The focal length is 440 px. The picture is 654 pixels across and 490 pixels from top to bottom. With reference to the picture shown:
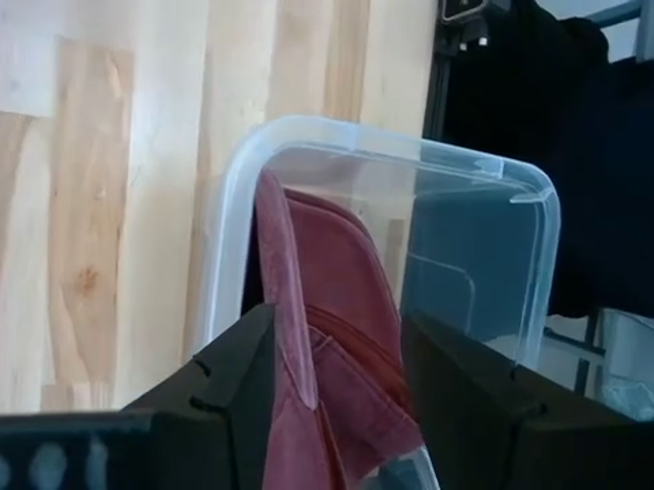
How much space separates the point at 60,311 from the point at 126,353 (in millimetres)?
51

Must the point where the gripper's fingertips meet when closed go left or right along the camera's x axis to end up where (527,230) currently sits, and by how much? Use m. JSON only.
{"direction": "right", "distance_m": 0.106}

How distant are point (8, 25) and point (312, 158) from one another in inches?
7.87

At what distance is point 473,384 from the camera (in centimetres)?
7.1

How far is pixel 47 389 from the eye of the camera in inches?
10.61

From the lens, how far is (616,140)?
52.0 centimetres

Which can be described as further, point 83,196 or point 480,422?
point 83,196

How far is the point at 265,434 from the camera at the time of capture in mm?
88

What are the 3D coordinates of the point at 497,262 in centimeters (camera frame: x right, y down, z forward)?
(10.3, 1.0, 27.2)

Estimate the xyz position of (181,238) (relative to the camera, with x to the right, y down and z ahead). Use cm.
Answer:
(-10.1, -0.4, 30.2)

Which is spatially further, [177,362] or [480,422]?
[177,362]

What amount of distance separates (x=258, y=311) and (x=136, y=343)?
0.231 meters

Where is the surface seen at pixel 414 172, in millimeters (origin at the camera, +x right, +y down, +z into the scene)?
(42, -35, 213)

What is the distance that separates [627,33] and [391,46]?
0.441 metres

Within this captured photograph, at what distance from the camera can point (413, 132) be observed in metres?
0.390

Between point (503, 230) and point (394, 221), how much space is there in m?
0.134

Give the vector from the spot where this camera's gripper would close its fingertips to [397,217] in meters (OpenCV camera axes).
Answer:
(0.057, -0.045, 0.283)

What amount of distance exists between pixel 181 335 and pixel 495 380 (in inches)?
10.87

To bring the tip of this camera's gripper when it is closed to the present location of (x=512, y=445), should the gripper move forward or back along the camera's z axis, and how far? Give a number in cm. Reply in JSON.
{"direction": "back", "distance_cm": 4.8}

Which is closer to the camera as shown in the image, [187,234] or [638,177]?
[187,234]

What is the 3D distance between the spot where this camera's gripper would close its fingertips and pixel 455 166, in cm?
12.8

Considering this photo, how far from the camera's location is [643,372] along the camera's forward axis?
0.647 m

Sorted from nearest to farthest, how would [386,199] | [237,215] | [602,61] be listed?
[237,215], [386,199], [602,61]

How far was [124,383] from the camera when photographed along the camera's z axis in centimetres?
29.3

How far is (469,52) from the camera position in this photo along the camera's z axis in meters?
0.368

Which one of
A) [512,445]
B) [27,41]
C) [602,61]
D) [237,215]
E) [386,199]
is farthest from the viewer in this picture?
[602,61]

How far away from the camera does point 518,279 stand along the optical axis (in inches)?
10.14
